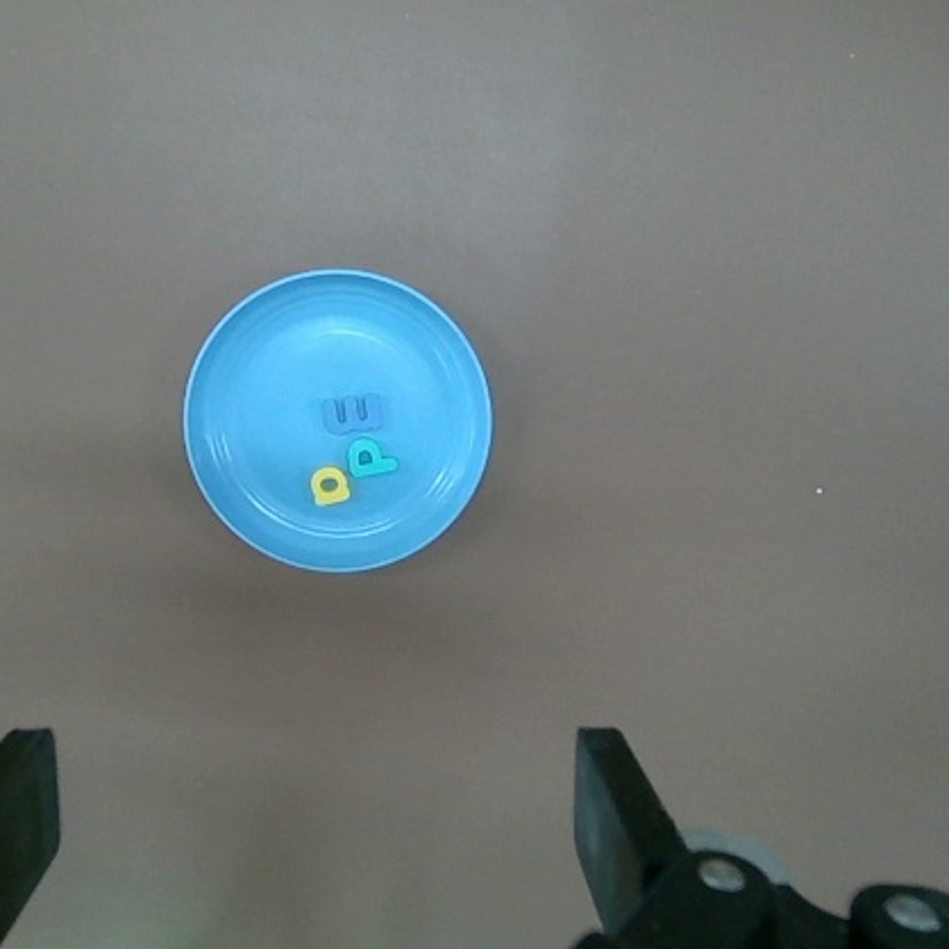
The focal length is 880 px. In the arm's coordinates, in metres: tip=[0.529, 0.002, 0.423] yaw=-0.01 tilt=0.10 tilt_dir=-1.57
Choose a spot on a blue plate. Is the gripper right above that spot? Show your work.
Blue plate: at (339, 414)
Spot straight below the gripper: (358, 387)
Gap right in the image ≈ -0.014 m
Gap up in the image ≈ -0.017 m
Image right, in the arm's axes = (cos(yaw), sin(yaw)) = (cos(-0.01), sin(-0.01)) = (1.000, -0.010)
Image up, in the arm's axes = (-sin(yaw), cos(yaw)) = (0.010, 1.000)
Move = gap right × image right + gap up × image up = -0.014 × (1.000, -0.010) + (-0.017) × (0.010, 1.000) = (-0.014, -0.017) m
Target = tip + move = (0.529, 0.002) + (-0.014, -0.017) = (0.515, -0.015) m
Length of the move = √((-0.014)² + (-0.017)²) = 0.022 m
Lined up (within 0.02 m)? 0.022 ≥ 0.02, so no
